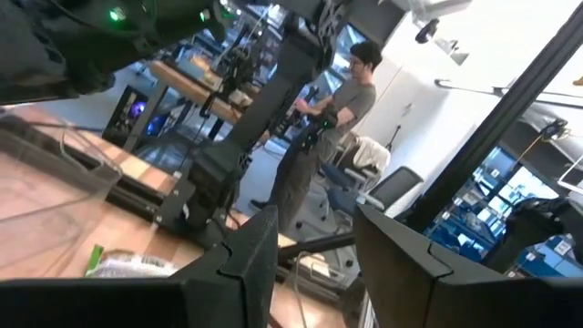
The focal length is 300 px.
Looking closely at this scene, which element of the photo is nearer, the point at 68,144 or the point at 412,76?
the point at 68,144

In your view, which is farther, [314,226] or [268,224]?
[314,226]

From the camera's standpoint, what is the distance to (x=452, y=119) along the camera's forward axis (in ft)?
12.79

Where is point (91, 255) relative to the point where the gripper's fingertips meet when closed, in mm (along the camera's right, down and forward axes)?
(-267, 94, 262)

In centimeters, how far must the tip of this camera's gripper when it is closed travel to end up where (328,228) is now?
314.2

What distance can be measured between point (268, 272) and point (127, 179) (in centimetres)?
55.4

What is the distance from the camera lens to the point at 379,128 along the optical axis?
13.507 feet

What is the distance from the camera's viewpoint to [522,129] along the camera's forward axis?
175.94 inches

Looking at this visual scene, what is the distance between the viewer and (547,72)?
1.572 feet

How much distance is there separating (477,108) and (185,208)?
4.25 metres

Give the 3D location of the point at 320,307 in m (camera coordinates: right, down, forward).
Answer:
(0.054, 0.282, 0.590)

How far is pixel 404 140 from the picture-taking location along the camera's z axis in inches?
159.87

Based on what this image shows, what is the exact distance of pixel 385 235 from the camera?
79 millimetres

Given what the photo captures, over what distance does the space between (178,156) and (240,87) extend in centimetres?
87.6

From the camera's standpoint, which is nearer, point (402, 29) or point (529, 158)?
point (402, 29)

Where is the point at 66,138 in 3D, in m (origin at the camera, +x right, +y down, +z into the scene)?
(-0.424, -0.055, 0.547)

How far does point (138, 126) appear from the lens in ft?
6.61

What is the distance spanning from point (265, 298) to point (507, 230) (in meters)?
0.70

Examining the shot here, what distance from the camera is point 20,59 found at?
0.16m

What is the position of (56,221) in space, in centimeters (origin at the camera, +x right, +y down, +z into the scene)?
(-27.5, 6.4, 33.9)

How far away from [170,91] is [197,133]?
2.941 feet

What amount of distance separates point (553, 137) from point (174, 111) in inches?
202.68

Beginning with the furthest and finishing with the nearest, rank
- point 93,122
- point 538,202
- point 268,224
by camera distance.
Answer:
point 93,122 > point 538,202 > point 268,224

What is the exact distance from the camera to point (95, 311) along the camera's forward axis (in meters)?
0.04

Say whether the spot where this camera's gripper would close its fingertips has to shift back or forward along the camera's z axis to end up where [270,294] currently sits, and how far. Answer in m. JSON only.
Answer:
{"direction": "back", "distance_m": 0.022}

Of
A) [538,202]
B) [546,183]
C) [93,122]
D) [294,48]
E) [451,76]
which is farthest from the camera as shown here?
[546,183]

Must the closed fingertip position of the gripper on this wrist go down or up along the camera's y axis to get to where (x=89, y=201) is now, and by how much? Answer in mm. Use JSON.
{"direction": "down", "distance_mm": 24}
